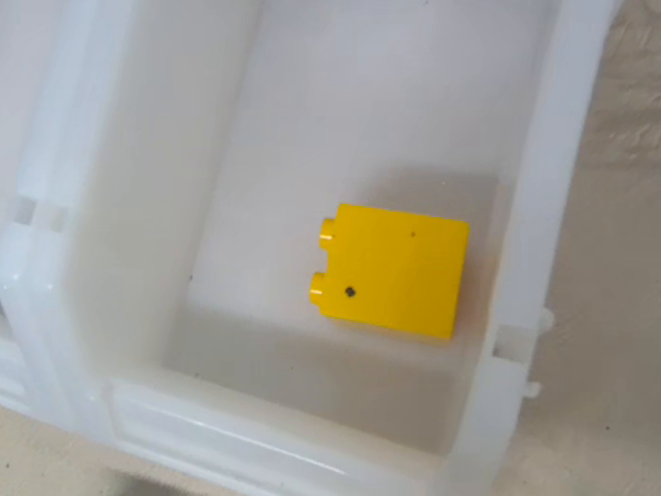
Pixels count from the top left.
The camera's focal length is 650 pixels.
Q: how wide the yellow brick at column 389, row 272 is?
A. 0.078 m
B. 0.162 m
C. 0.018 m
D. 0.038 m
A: D
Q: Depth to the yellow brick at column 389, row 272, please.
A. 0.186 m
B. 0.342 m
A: A
